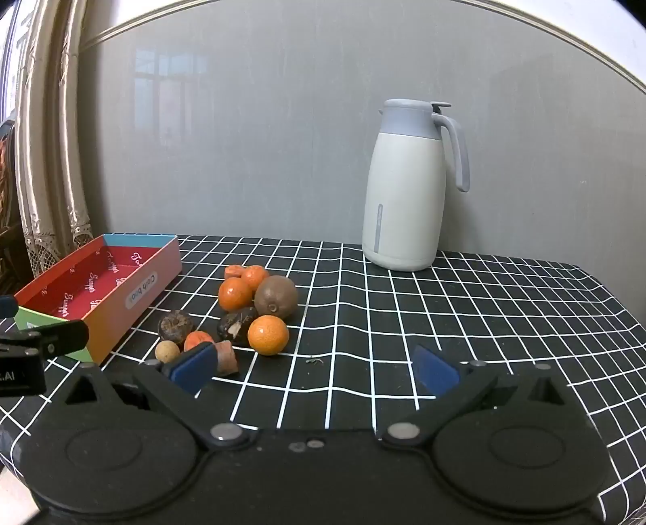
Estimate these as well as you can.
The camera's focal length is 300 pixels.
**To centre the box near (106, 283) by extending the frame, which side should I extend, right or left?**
left

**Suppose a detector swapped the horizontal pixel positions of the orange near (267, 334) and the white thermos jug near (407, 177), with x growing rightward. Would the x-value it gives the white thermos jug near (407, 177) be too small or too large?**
too small

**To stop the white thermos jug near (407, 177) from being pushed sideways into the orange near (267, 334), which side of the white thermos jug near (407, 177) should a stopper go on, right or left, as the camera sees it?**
left

